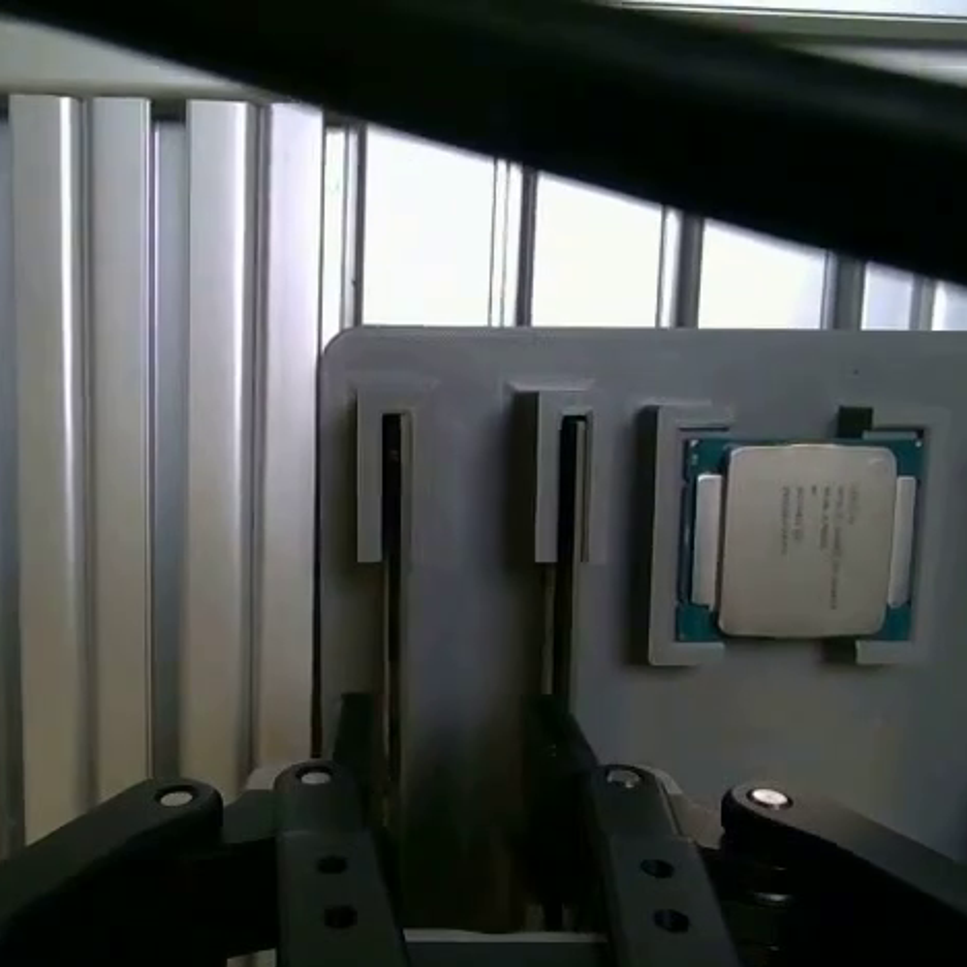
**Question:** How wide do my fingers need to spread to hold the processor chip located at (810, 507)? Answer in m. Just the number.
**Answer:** 0.038

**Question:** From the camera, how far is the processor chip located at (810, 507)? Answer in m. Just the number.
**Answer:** 0.176

